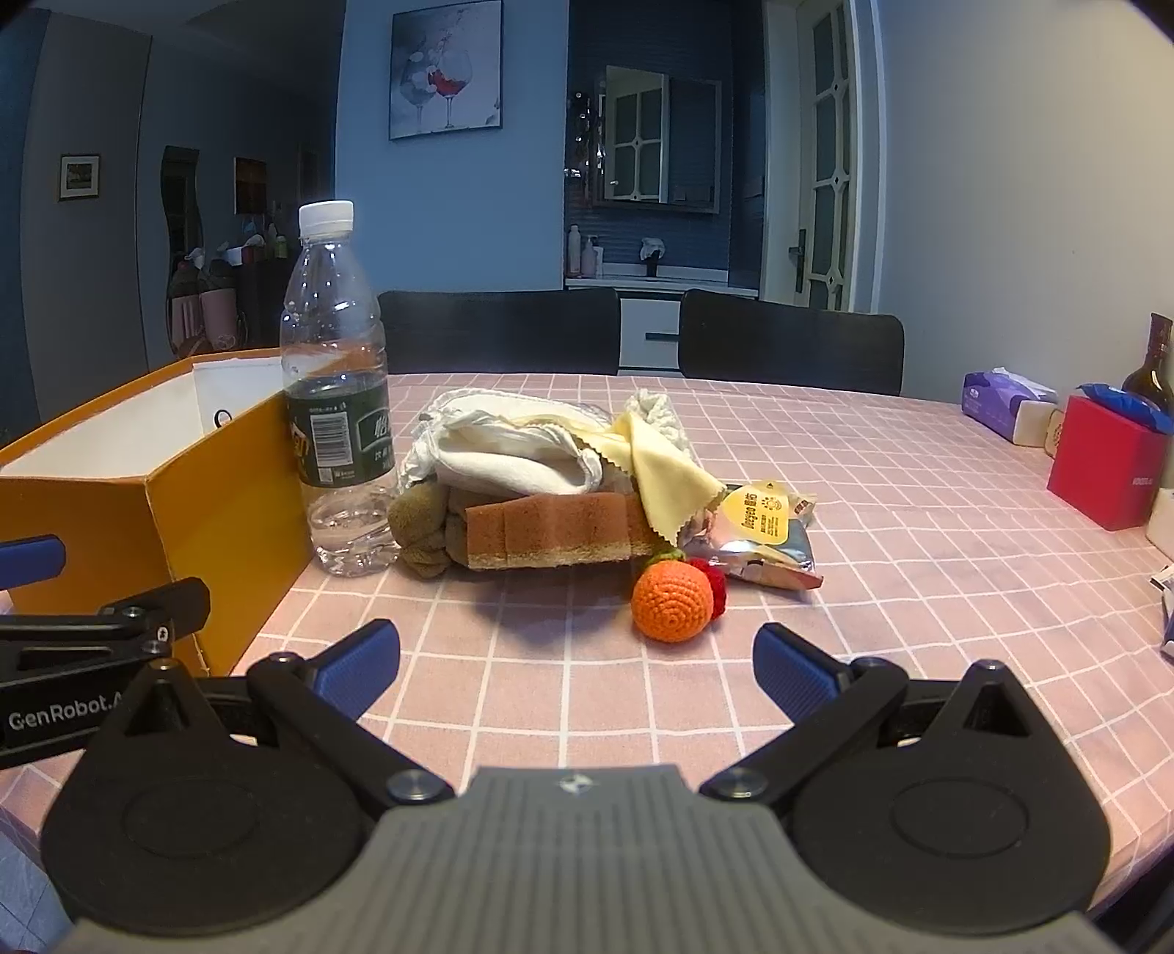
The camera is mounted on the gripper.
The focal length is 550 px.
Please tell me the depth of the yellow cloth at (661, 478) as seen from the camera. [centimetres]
29.1 cm or so.
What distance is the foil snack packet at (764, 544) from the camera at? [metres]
I'd estimate 0.326 m.
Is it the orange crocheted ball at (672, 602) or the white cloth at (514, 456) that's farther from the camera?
My answer is the white cloth.
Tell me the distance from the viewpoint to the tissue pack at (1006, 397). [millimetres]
626 mm or so.
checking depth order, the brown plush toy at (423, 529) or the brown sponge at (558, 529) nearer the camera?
The brown sponge is closer to the camera.
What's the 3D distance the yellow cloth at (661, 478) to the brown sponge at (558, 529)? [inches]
It comes to 2.8 in.
